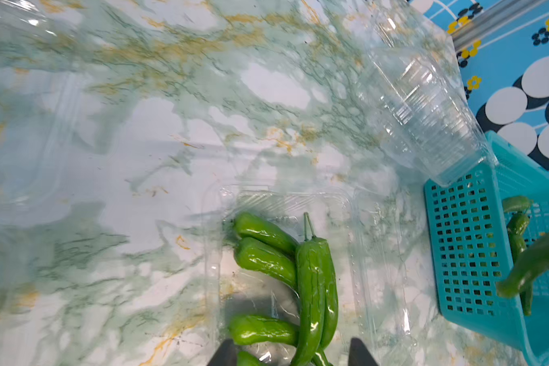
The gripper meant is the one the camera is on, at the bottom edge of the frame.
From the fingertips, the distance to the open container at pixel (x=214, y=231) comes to 0.141 meters.
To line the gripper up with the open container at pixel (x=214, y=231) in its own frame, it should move 0.059 meters to the left and 0.033 meters down.
